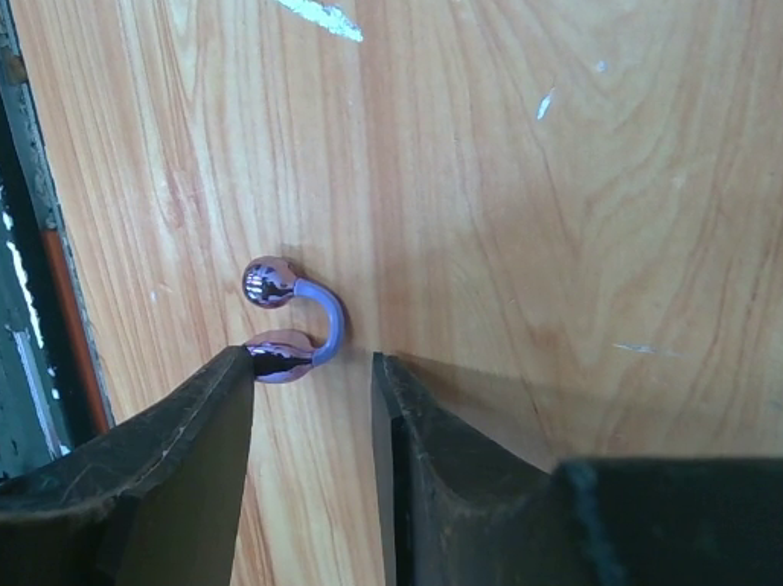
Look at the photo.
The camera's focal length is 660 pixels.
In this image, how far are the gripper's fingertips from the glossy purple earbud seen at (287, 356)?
7 mm
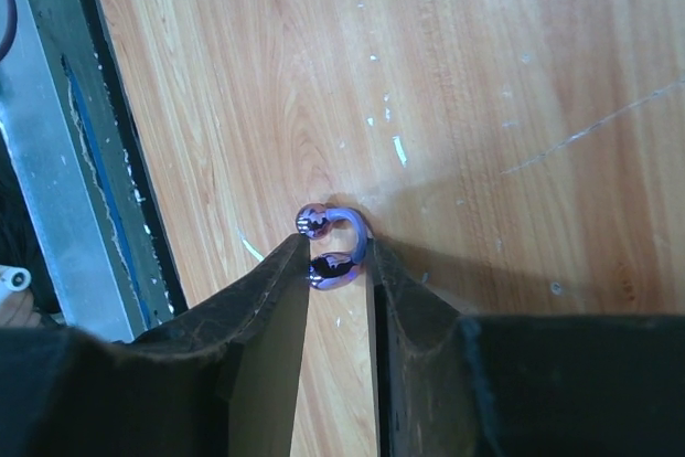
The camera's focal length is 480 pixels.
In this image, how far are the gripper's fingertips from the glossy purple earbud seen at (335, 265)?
13 mm
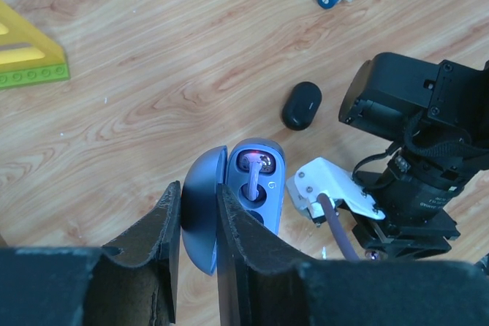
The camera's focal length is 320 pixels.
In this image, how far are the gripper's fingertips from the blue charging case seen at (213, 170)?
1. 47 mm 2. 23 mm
2
